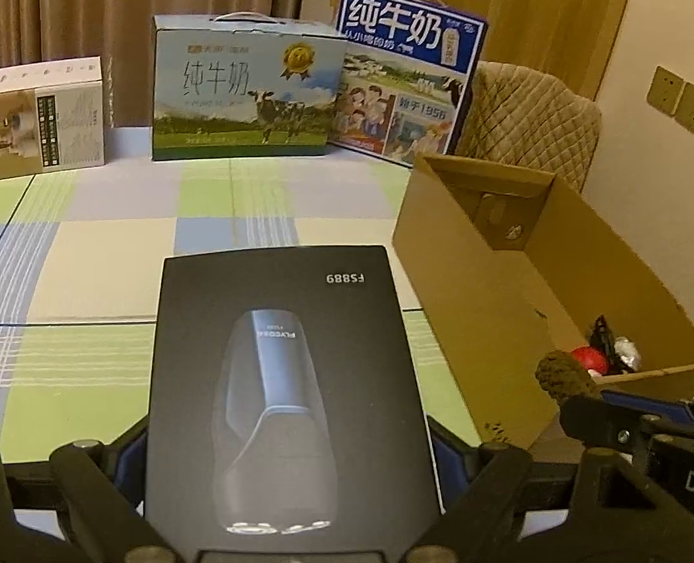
Which is at a greater distance from the camera, the spot at pixel (151,443) or the spot at pixel (222,109)?
=> Farther: the spot at pixel (222,109)
Looking at this photo, what's the depth of the spot at pixel (384,233)? Measure in centimeters.
=> About 61.9 cm from the camera.
Compared with the spot at pixel (153,129), is the spot at pixel (147,3) closer to the camera? True or false?
=> False
What's the distance from my viewpoint to the spot at pixel (341,262)? Measure in centimeters.
=> Looks like 15.8 cm.
Guess how far the spot at pixel (67,31) is from the lens. Measure in centimeters.
=> Somewhere near 117.3 cm.
